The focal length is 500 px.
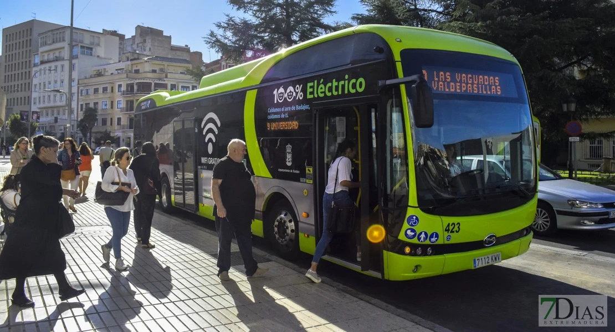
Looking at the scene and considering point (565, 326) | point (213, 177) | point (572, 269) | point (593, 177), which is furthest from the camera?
point (593, 177)

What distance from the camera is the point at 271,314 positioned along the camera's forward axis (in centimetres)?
507

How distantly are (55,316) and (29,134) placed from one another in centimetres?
5525

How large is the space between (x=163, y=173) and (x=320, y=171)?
7007 millimetres

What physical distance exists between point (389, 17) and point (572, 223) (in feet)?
46.1

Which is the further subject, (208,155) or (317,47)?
(208,155)

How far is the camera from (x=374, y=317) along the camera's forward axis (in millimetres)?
5043

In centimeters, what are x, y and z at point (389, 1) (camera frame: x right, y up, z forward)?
(346, 698, 2116)

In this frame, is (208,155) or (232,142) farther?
(208,155)

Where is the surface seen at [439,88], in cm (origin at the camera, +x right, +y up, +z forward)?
(147, 87, 557)

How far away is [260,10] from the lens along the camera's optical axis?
2592 centimetres

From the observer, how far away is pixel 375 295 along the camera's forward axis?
6.12m

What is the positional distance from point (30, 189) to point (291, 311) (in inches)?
116

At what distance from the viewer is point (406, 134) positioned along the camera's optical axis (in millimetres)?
5312

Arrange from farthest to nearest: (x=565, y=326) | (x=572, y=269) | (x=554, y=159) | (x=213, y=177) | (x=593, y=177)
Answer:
1. (x=554, y=159)
2. (x=593, y=177)
3. (x=572, y=269)
4. (x=213, y=177)
5. (x=565, y=326)

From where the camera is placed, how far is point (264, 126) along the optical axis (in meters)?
7.95

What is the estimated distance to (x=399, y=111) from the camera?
5391 mm

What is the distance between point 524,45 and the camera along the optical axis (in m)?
17.5

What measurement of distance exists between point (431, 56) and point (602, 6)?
18.6 m

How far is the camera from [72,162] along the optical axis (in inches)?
482

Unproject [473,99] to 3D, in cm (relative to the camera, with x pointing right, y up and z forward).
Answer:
(191, 77, 574)

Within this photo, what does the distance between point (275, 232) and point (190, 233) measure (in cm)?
254

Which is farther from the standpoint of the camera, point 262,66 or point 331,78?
point 262,66
